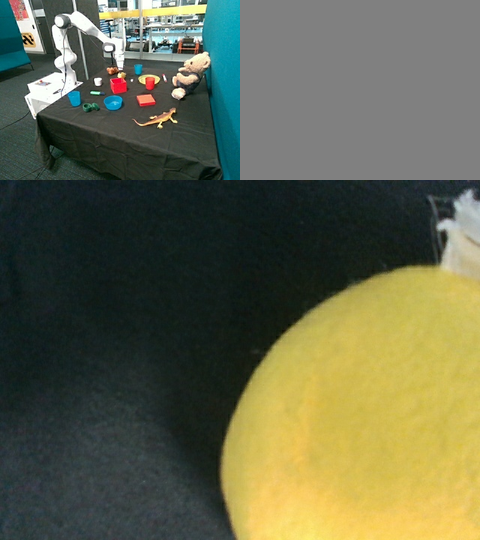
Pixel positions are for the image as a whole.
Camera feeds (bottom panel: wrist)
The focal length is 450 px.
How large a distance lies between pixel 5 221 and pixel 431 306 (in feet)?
0.36

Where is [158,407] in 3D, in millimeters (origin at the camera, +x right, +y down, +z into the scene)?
(-22, 12, 121)

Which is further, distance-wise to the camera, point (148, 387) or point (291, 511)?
point (148, 387)

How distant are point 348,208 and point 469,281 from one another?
5.8cm

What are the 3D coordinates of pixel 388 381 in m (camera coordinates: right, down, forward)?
(0.020, 0.003, 0.062)

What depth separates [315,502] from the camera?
65 mm

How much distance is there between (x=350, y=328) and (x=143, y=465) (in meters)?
0.07

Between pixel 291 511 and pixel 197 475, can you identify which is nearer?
pixel 291 511

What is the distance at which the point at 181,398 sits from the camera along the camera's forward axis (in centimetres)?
12.0

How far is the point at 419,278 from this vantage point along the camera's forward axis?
73mm

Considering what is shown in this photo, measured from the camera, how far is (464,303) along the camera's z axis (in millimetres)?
66

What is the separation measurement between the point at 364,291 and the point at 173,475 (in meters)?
0.07

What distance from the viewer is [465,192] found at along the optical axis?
4.69 inches

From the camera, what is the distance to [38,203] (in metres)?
0.12

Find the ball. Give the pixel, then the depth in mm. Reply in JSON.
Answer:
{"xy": [360, 412], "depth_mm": 63}

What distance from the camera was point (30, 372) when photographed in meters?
0.12

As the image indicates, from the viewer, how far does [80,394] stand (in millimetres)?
121

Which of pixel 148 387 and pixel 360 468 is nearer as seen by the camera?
pixel 360 468
